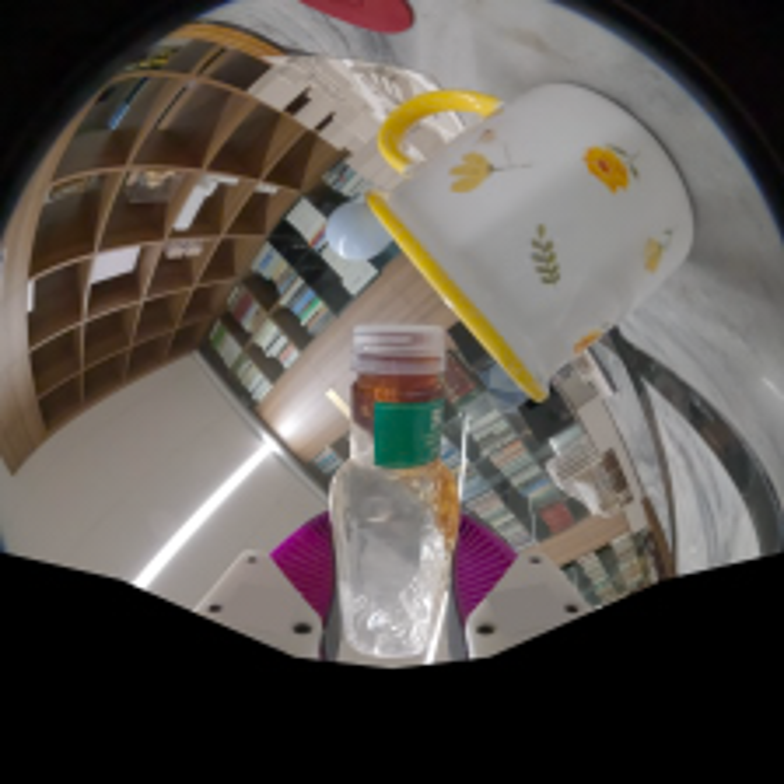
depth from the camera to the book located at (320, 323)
Around 239.2 centimeters.
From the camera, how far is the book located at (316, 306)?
Around 233.7 centimeters.
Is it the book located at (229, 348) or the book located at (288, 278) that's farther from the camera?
The book located at (229, 348).
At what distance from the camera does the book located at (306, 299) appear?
Around 233.9 centimeters.
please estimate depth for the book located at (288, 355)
Around 256.5 centimeters.
